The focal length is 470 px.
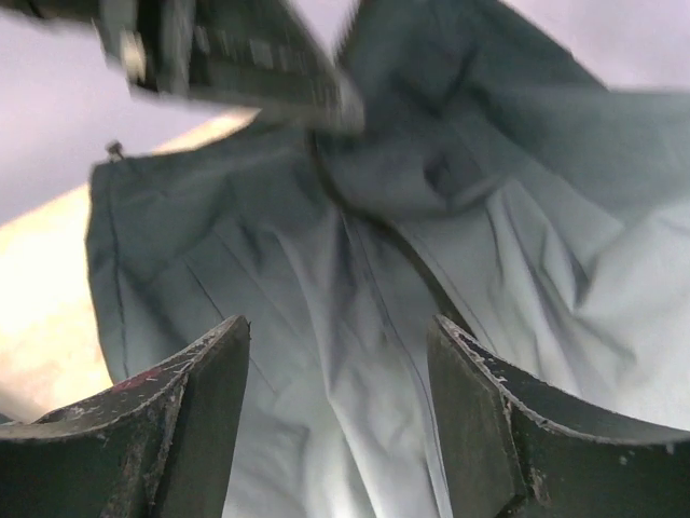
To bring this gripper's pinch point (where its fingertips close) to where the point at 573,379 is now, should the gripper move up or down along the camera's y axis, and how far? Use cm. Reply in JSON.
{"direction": "down", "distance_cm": 3.8}

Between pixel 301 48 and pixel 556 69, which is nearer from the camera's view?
pixel 301 48

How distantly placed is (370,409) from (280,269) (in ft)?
0.455

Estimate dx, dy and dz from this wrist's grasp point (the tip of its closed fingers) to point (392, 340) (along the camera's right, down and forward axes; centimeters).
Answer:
(3.0, 2.5, 11.7)

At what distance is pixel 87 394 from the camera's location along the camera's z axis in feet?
1.132

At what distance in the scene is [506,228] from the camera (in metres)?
0.290

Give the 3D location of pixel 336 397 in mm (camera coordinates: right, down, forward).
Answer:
(-4, 74, 248)

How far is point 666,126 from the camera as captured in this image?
0.261 m

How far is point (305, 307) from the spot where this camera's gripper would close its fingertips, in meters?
0.171

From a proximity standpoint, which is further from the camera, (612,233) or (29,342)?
(29,342)

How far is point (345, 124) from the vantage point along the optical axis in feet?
0.685

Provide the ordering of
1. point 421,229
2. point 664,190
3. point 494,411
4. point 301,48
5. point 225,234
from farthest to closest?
point 225,234 > point 421,229 > point 664,190 > point 301,48 > point 494,411

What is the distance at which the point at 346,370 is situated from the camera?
26.2 cm

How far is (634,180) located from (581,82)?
0.100 metres

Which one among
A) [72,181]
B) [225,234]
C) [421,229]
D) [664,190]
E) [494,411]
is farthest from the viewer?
[72,181]

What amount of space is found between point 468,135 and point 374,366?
0.612 ft

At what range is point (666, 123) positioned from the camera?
262 millimetres

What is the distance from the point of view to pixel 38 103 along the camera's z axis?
48.1 centimetres

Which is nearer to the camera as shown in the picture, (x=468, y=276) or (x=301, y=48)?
(x=301, y=48)

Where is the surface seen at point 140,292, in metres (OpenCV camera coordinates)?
(-0.154, 0.026, 0.353)

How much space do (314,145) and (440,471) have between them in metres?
0.271

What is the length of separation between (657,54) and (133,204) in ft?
1.465

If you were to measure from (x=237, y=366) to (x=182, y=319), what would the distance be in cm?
22.1

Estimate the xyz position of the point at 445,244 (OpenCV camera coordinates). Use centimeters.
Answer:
(6.4, -0.9, 29.6)

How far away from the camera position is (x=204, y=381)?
0.336 feet

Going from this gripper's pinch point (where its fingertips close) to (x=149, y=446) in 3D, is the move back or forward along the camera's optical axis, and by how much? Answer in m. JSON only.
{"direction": "back", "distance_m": 0.074}

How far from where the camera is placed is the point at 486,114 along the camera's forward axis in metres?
0.344
